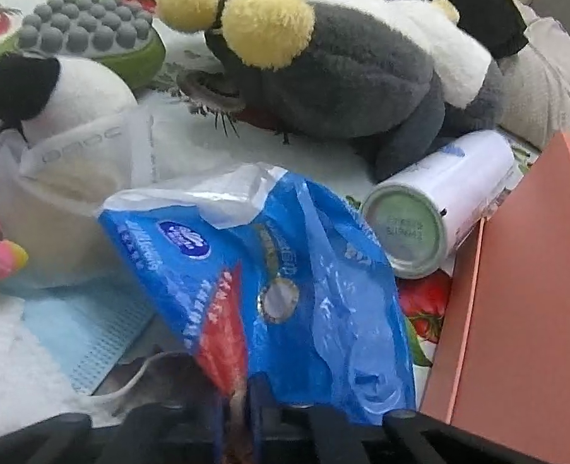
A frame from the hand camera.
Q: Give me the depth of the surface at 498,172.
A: Roughly 33.4 cm.
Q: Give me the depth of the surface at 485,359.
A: Roughly 18.9 cm.
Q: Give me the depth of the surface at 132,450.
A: Roughly 7.2 cm.
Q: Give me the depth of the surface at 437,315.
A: Roughly 27.5 cm.
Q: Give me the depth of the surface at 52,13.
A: Roughly 25.5 cm.
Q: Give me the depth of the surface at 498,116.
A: Roughly 38.7 cm.
